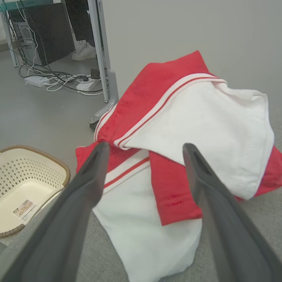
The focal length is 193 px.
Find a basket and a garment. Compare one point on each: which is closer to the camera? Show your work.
Basket: pixel (6, 191), depth ~ 64.2 cm
Garment: pixel (191, 129), depth ~ 17.5 cm
Comparison: 17.5 < 64.2
Closer to the camera: garment
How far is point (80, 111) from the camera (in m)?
1.09
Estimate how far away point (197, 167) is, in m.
0.08
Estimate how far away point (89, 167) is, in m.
0.08
